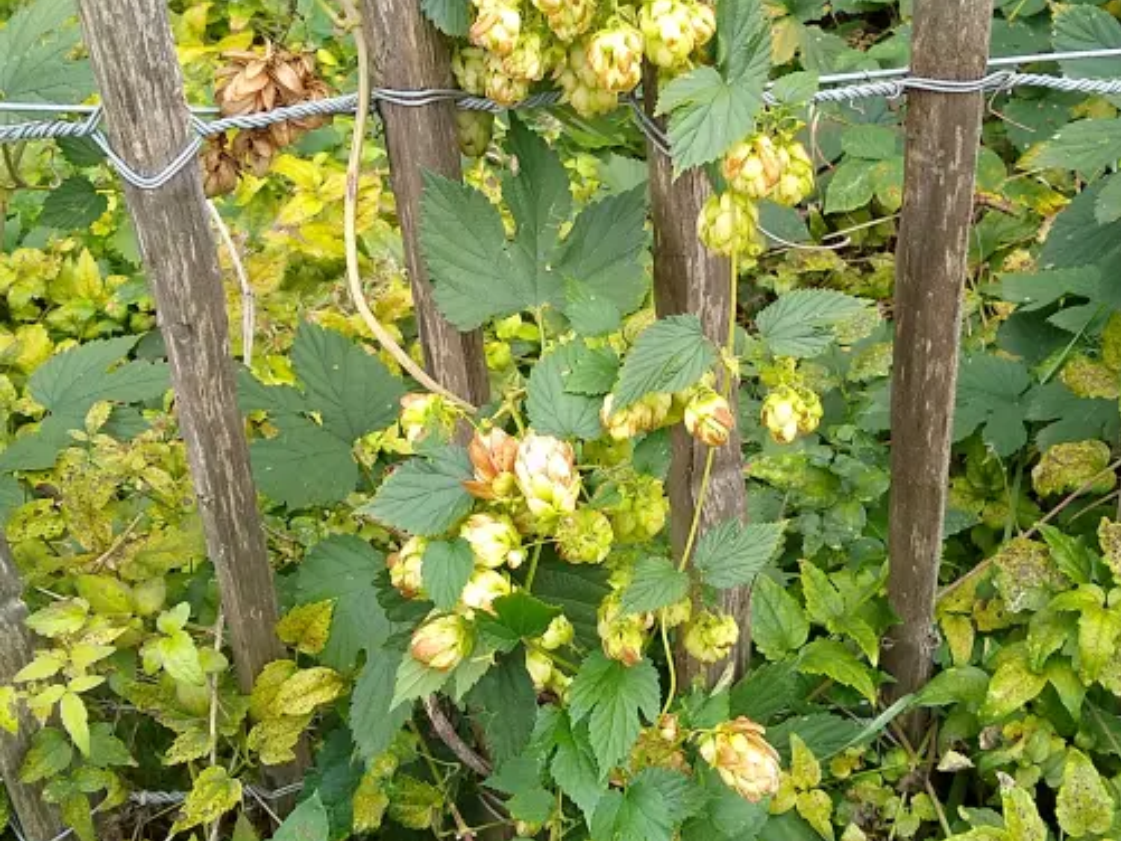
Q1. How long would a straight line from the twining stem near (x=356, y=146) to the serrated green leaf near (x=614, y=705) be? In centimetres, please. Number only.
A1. 31.8

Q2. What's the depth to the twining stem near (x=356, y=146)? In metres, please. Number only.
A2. 0.999

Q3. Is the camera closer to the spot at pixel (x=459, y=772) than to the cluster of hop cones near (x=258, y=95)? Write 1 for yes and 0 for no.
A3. 0

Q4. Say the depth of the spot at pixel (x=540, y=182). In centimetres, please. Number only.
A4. 102.6

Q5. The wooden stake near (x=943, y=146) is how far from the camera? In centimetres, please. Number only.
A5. 109.8

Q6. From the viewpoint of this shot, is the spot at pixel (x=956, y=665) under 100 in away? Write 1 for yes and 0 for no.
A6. 1

